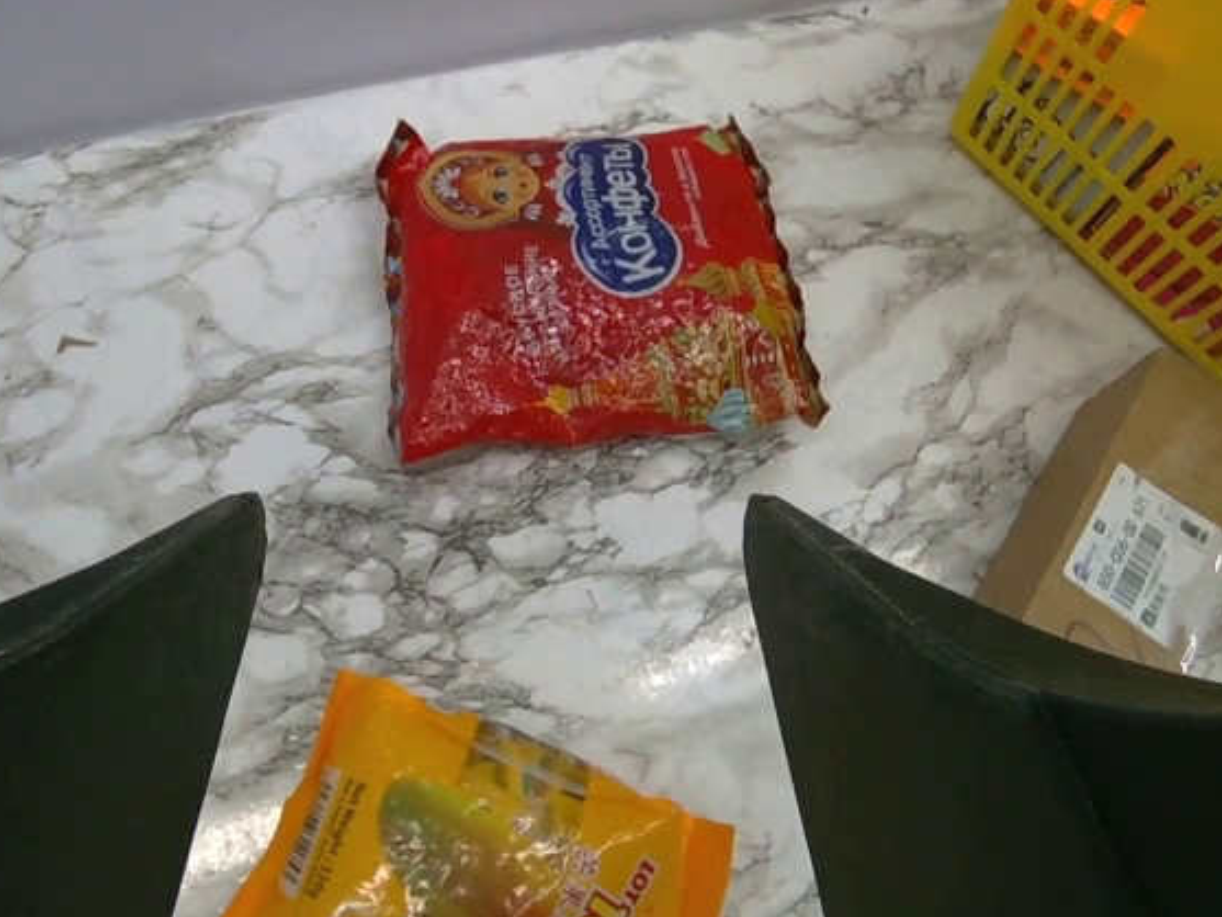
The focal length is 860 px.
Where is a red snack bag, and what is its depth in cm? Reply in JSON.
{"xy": [591, 292], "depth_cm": 46.2}
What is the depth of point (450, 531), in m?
0.450
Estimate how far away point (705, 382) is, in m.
0.461
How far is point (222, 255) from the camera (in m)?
0.514
